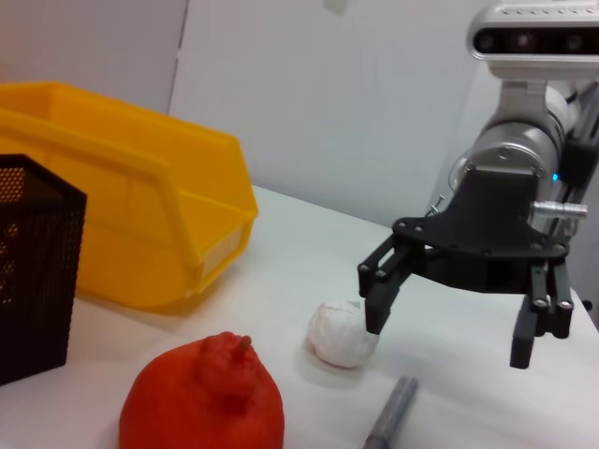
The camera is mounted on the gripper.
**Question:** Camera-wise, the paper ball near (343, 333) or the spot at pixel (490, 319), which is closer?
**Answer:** The paper ball near (343, 333)

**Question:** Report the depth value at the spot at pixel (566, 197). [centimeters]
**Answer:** 200.1 centimeters

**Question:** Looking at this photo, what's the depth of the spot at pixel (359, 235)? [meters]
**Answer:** 0.714 meters

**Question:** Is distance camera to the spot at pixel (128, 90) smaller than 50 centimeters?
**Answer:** No

